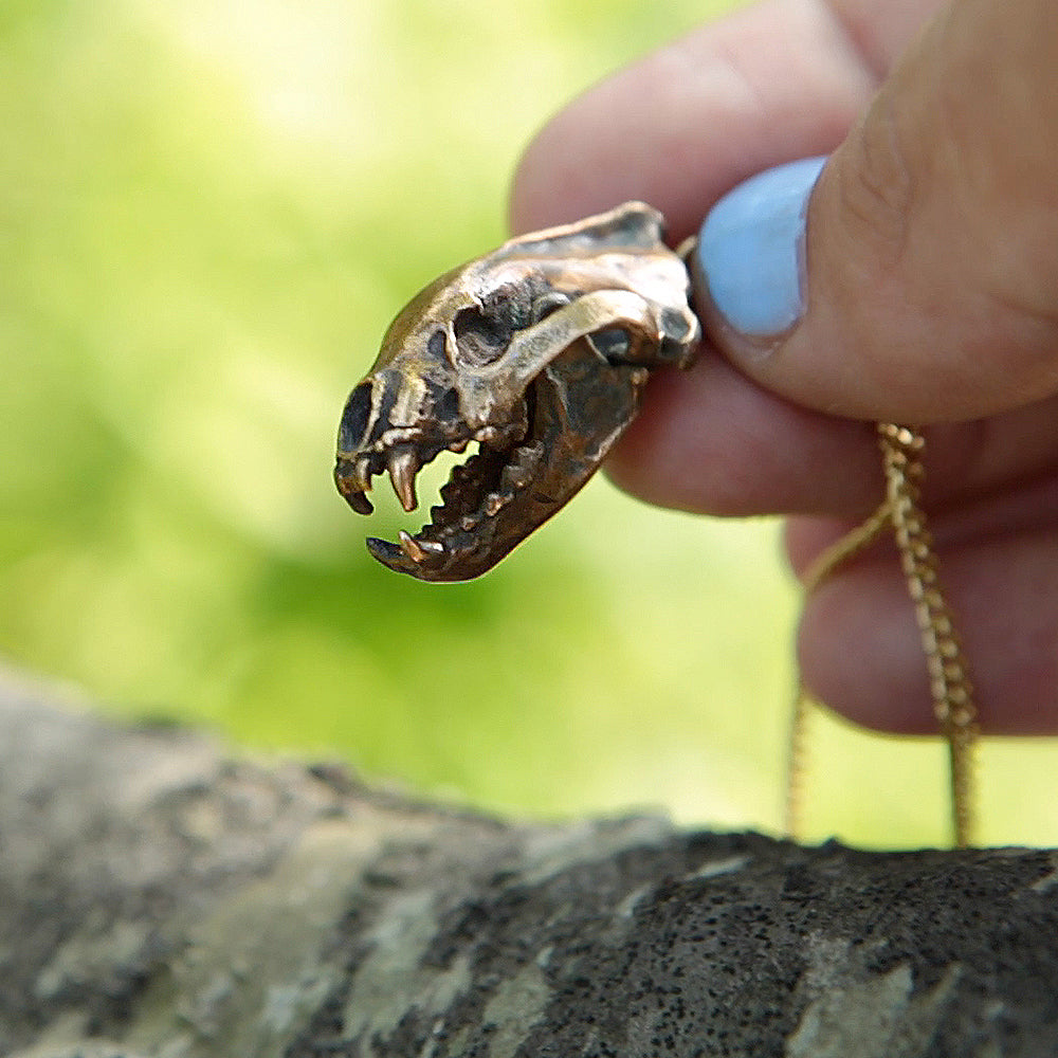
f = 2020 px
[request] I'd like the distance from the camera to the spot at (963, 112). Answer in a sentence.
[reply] The estimated depth of the spot at (963, 112) from the camera is 124mm.
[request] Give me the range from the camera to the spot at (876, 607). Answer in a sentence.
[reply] Measured from the camera, the spot at (876, 607) is 179mm away.
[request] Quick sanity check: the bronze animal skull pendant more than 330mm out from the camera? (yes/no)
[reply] no
